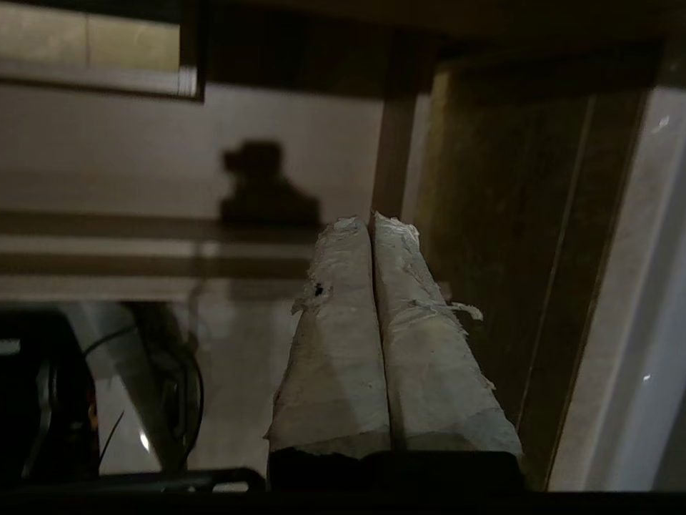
Measured from the camera, the farther of point x=224, y=70 and point x=613, y=394 is point x=224, y=70.
Relative to the camera, point x=372, y=86 sits at a depth of 693 millimetres.
The range from the camera to point x=582, y=472 is 505 millimetres.
Relative to the camera, point x=621, y=118 sits at a depth of 430 millimetres.
